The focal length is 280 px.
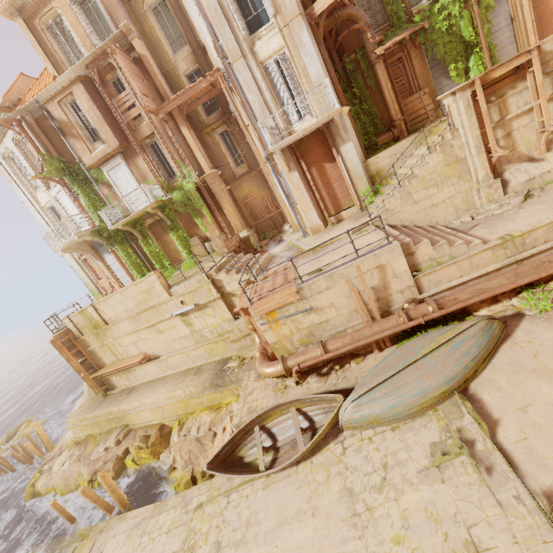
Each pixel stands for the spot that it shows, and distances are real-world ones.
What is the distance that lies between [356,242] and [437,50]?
10976 millimetres

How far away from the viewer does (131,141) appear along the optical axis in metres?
16.9

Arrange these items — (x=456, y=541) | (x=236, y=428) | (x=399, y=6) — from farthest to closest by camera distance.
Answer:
(x=399, y=6)
(x=236, y=428)
(x=456, y=541)

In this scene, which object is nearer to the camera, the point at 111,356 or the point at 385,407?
the point at 385,407

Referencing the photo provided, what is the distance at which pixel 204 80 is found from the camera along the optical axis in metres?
15.1

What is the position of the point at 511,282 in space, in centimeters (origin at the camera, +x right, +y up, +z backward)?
(679, -19, -801)

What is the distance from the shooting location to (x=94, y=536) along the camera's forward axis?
12008 mm

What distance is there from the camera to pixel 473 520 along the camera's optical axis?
5035mm

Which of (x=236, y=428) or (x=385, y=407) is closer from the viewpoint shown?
(x=385, y=407)

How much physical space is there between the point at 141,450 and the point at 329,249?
1414cm

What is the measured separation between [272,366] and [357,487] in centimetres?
415

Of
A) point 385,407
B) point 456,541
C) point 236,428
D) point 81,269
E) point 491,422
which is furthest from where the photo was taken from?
point 81,269

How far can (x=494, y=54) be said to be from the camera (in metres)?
13.5

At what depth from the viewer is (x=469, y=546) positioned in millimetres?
4805

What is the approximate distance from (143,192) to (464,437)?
1969 centimetres

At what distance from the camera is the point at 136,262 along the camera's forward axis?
19.5 metres

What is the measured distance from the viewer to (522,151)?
10273 millimetres

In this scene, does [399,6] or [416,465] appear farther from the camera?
[399,6]

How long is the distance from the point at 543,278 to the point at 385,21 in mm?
13676

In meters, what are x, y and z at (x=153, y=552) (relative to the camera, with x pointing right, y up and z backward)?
(-4.17, -9.34, -9.36)

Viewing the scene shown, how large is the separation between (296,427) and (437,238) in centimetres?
765

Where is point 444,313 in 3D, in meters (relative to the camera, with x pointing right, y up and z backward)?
(4.97, -1.09, -8.17)

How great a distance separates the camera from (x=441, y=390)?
700cm
